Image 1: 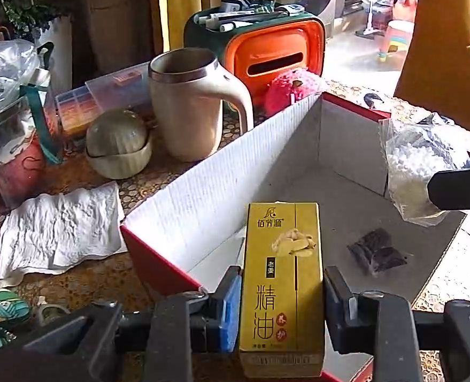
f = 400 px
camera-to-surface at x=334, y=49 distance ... 213.9 centimeters
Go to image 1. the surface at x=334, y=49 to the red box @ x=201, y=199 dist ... 203.7 centimeters
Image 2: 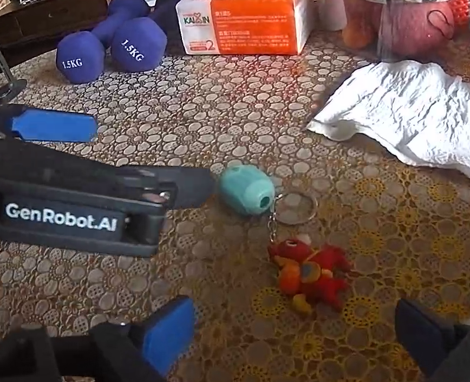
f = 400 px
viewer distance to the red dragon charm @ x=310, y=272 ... 19.7 centimeters
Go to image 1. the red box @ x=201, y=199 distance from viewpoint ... 36.8 centimeters
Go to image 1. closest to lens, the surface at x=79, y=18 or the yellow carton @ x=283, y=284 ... the yellow carton @ x=283, y=284
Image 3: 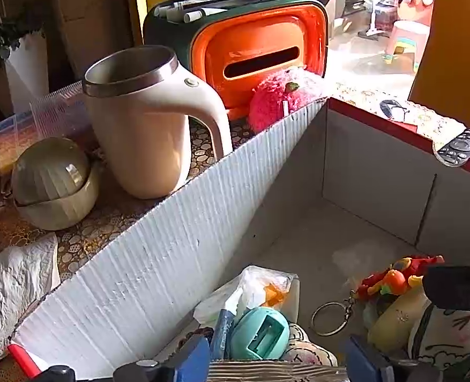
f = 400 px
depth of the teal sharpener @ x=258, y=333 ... 21.3 centimeters
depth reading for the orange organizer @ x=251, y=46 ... 41.6 centimeters
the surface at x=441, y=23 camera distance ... 70.0 centimeters
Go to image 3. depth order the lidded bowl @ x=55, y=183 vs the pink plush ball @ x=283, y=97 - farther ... the pink plush ball
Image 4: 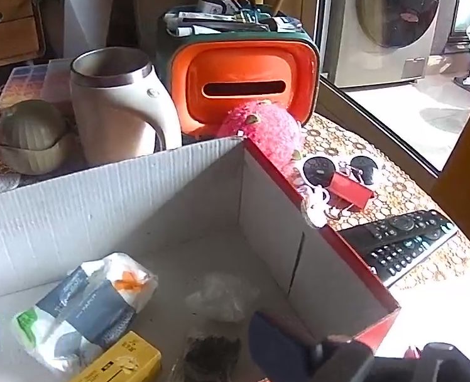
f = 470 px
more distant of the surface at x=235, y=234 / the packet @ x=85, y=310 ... the surface at x=235, y=234
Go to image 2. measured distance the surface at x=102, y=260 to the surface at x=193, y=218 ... 6.7 centimeters
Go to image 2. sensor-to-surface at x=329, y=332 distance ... 18.7 centimeters
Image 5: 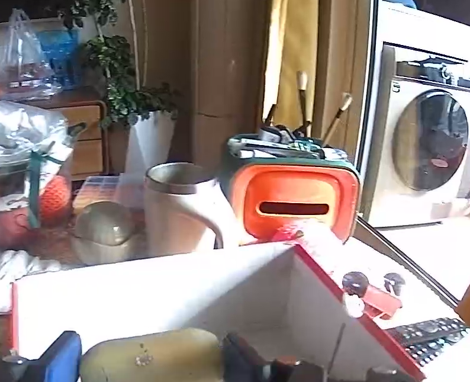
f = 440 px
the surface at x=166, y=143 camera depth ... 187.8 centimeters
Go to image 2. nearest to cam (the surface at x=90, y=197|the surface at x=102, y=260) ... the surface at x=90, y=197
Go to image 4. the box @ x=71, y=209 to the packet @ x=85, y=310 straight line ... 8.6 centimeters
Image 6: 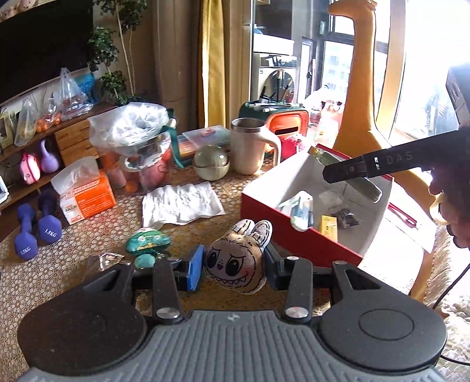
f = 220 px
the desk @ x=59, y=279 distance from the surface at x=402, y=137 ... 292.2 centimeters
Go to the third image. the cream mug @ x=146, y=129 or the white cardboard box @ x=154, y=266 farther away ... the cream mug
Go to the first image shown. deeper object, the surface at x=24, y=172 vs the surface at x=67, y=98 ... the surface at x=67, y=98
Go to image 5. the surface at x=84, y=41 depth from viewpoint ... 185.2 centimeters
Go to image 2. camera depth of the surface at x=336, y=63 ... 37.3 centimeters
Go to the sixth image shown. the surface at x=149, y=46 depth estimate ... 136.4 centimeters
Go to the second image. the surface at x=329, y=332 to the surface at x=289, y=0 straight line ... 29.8 centimeters
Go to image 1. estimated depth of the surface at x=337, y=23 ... 224.9 centimeters
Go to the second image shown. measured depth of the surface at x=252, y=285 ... 21.6 centimeters
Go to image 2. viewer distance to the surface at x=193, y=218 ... 26.0 centimeters
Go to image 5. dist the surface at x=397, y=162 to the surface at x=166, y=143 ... 100.8 centimeters
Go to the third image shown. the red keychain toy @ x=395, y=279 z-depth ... 21.3 centimeters
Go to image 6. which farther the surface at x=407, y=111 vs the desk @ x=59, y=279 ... the surface at x=407, y=111
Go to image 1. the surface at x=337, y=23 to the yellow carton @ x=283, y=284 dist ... 243.9 centimeters
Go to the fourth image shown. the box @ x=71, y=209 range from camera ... 36.2 centimeters
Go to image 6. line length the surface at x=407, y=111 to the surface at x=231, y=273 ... 280.3 centimeters
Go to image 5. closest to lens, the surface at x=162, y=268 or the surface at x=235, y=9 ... the surface at x=162, y=268
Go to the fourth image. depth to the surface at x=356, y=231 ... 44.6 centimeters
